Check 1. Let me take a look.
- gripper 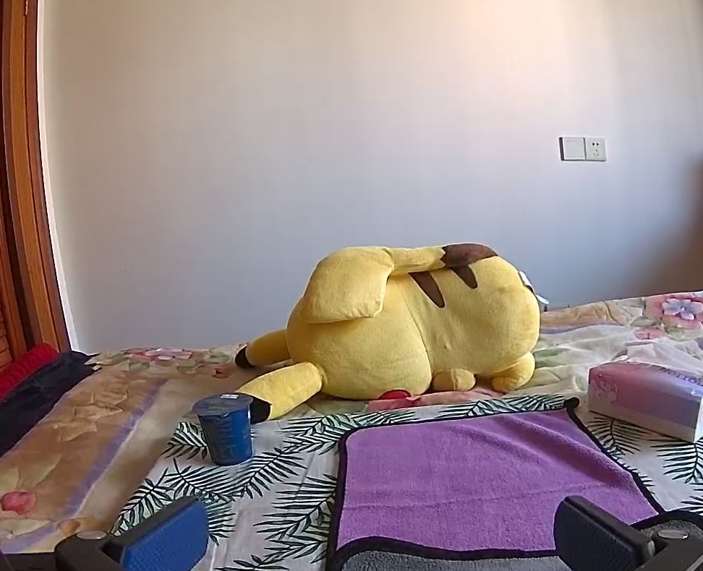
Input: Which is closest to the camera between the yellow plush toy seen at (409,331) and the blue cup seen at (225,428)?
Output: I'd say the blue cup.
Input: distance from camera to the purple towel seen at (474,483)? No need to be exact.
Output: The purple towel seen at (474,483) sits about 464 millimetres away.
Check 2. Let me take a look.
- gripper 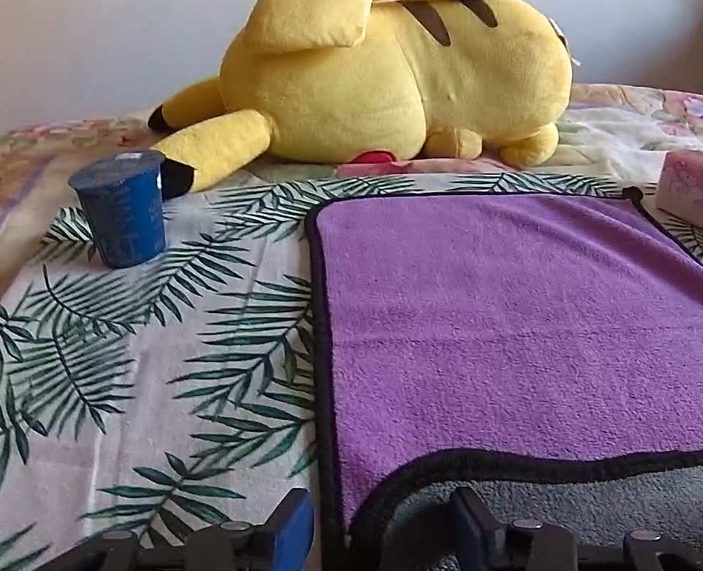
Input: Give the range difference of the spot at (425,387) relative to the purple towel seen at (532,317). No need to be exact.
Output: Approximately -45 millimetres.
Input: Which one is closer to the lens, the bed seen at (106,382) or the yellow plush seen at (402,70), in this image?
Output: The bed is in front.
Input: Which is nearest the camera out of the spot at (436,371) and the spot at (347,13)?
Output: The spot at (436,371) sits closer.
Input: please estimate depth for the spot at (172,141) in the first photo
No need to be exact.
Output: Maybe 1742 millimetres.
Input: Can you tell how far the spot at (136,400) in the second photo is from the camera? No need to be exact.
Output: The depth is 235 millimetres.
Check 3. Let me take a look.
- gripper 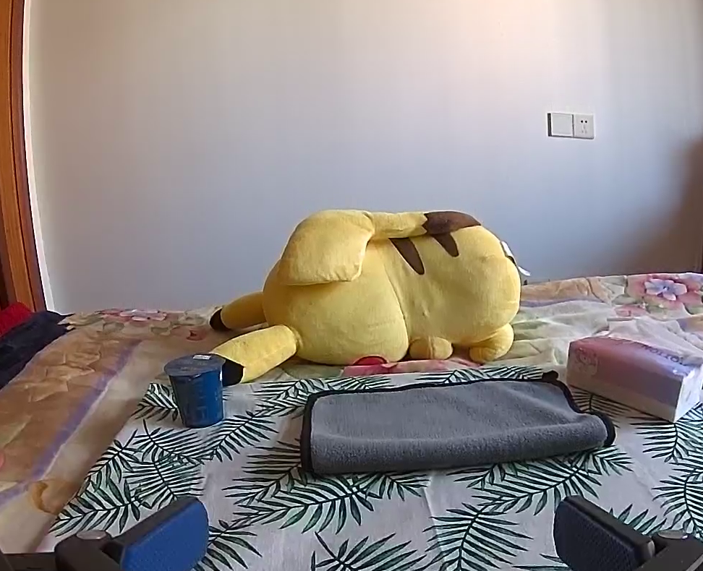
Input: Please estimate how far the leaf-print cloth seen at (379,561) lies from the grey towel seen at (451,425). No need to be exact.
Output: Approximately 195 millimetres.
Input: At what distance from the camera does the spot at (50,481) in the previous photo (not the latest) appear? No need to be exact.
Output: Maybe 193 millimetres.
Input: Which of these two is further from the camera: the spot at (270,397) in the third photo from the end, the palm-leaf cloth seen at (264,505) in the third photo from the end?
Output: The farther one is the spot at (270,397) in the third photo from the end.
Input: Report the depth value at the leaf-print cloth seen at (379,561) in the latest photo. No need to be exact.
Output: Looks like 332 millimetres.
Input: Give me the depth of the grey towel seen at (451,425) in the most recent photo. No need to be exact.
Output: Estimated at 503 millimetres.
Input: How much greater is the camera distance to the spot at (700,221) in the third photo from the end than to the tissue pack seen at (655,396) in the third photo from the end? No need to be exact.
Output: Roughly 1187 millimetres.
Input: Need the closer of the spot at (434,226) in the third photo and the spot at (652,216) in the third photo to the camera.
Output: The spot at (434,226) in the third photo is closer to the camera.
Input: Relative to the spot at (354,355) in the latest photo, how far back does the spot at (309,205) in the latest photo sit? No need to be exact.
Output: Depth difference is 1018 millimetres.
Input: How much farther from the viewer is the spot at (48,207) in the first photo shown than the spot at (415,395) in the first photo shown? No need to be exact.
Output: The spot at (48,207) in the first photo shown is farther by 992 millimetres.
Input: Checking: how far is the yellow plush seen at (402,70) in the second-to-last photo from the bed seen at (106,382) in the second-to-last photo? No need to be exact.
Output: 411 millimetres
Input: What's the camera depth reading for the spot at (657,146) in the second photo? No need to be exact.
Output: The depth is 668 millimetres.
